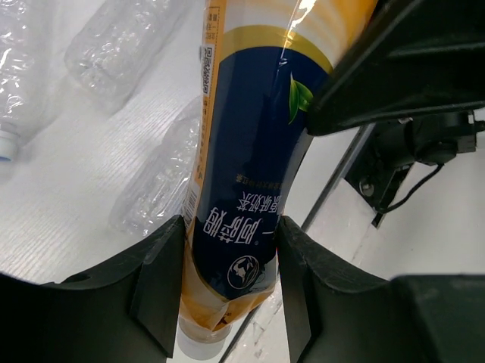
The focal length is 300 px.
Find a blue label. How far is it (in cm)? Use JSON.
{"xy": [260, 140], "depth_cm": 10.2}
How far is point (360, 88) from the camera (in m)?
0.100
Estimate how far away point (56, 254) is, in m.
0.274
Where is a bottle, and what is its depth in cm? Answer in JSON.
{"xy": [271, 52], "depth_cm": 9.2}
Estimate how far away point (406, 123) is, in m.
0.431
